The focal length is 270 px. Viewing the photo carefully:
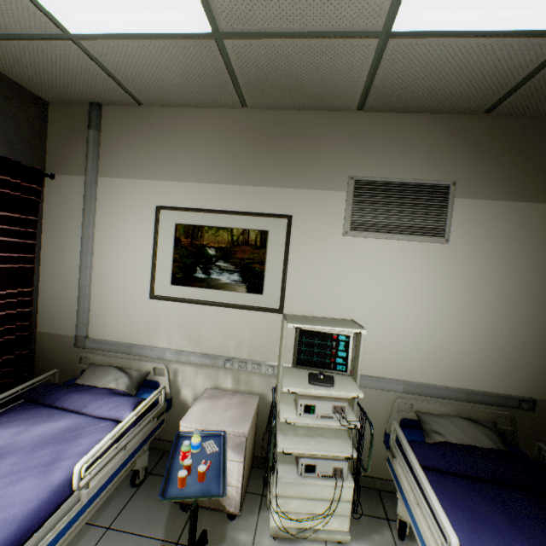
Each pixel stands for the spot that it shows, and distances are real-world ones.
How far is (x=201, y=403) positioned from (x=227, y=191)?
6.14ft

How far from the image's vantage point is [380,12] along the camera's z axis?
1.43 m

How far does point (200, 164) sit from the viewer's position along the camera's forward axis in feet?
8.36

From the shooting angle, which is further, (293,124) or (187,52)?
(293,124)

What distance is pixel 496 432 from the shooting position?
82.3 inches

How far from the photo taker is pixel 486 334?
230 cm

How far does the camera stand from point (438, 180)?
90.2 inches

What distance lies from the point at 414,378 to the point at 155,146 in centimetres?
317

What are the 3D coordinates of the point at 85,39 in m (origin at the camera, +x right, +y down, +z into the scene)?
(-1.25, -1.56, 1.82)

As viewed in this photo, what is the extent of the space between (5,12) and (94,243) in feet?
5.47

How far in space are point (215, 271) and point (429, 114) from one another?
2.29 m

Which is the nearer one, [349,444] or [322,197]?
[349,444]

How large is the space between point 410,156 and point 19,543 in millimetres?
3386

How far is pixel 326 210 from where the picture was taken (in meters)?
2.42

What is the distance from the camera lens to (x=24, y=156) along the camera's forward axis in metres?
2.53

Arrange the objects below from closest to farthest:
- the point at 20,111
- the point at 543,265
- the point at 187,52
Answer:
the point at 187,52, the point at 543,265, the point at 20,111

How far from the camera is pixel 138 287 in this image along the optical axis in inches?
105

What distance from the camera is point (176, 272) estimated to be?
260 cm

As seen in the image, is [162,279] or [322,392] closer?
[322,392]

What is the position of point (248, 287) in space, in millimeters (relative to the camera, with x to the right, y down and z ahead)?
(-225, 138, 2521)

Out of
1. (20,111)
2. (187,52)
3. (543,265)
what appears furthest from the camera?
(20,111)

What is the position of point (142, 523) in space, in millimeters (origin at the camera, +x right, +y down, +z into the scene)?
(-925, 1781, 1941)

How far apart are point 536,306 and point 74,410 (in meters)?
3.78
